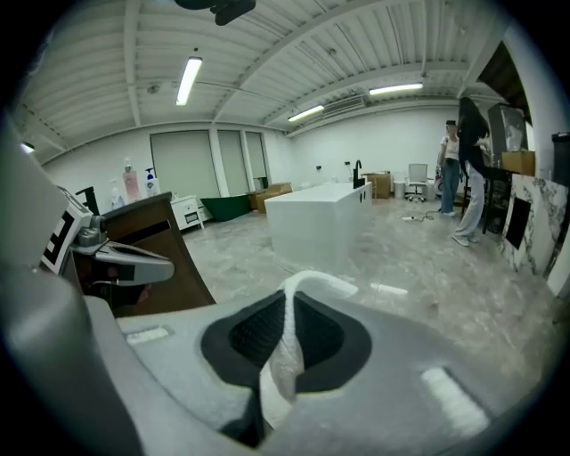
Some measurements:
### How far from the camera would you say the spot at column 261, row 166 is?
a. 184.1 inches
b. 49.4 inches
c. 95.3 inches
a. 184.1 inches

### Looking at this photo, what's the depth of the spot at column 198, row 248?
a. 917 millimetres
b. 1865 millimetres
b. 1865 millimetres

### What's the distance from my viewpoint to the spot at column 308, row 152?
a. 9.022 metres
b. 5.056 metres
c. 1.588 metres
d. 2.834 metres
b. 5.056 metres

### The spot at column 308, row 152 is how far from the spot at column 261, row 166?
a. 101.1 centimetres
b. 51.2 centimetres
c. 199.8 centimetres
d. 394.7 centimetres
c. 199.8 centimetres

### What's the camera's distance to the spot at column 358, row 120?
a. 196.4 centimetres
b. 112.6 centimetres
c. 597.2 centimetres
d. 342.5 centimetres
d. 342.5 centimetres

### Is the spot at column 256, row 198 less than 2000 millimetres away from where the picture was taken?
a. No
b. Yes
a. No

